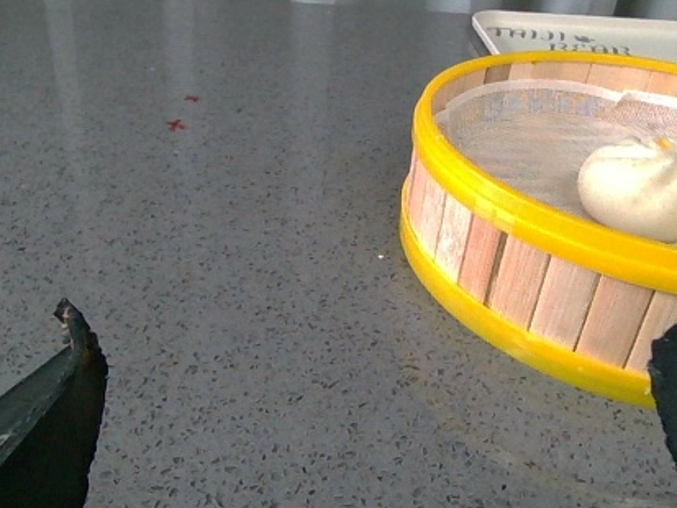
### Give the pixel coordinates of a bun. Answer 'absent' if you can't see it.
(649,189)

### how far away is point (213,453) from the camera in this shot
I need it in centimetres. Say it as you would aloud.
Twenty-two centimetres.

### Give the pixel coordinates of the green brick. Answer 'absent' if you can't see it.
absent

### Give the pixel coordinates of the basket. Answer 'absent' if you can't see it.
(561,295)

